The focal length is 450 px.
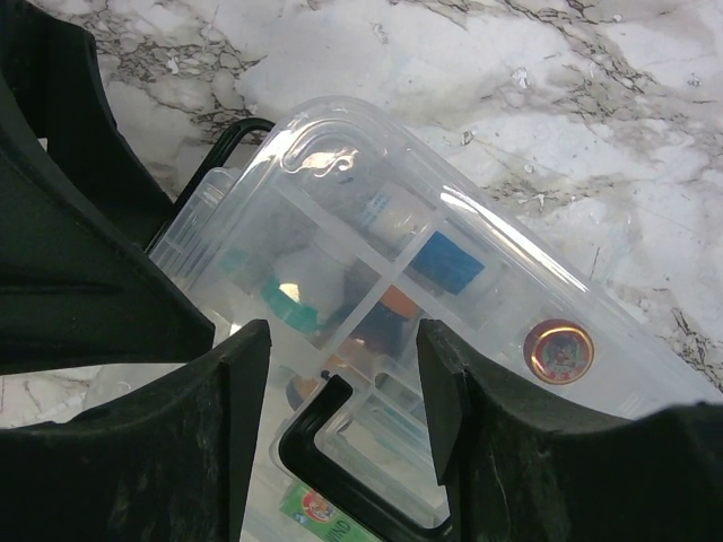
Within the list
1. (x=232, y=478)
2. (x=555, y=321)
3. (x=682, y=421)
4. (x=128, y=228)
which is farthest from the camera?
(x=128, y=228)

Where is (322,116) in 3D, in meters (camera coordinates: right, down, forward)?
(-0.013, -0.051, 0.144)

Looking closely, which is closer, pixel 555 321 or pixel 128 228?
pixel 555 321

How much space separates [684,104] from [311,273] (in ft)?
0.81

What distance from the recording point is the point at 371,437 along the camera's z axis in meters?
0.17

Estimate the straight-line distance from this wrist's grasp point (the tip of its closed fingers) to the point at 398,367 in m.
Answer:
0.03

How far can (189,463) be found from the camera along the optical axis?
7.7 centimetres

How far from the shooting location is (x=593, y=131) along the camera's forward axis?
26.0 cm

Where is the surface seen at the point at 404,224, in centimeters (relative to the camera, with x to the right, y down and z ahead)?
(1.4, -1.7, 15.3)

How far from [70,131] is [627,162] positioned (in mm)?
292

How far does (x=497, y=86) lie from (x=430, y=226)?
151 millimetres

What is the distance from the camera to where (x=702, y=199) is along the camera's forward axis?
0.26 m

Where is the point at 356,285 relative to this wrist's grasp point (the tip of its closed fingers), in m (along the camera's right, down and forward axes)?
(0.004, -0.014, 0.007)

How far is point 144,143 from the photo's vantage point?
0.920 ft

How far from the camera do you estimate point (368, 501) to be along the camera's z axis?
16.6 cm

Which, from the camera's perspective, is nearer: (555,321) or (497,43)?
(555,321)

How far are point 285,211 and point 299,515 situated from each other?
4.85 inches

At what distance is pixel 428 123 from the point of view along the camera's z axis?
10.45 inches

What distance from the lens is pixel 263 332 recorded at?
137mm

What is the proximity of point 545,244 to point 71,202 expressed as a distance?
247 millimetres

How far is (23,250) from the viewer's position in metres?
0.12

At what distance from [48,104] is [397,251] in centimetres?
16.0

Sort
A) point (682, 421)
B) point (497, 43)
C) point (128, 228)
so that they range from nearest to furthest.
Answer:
point (682, 421) < point (128, 228) < point (497, 43)

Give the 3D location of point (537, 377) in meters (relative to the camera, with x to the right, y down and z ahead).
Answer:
(0.067, 0.040, 0.170)

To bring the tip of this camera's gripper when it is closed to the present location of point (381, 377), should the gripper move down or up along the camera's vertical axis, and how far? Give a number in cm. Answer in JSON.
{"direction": "down", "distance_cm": 1.9}

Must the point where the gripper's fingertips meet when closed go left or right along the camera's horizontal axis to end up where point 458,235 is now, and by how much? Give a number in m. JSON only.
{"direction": "right", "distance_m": 0.039}

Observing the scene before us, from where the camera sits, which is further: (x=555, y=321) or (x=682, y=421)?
(x=555, y=321)
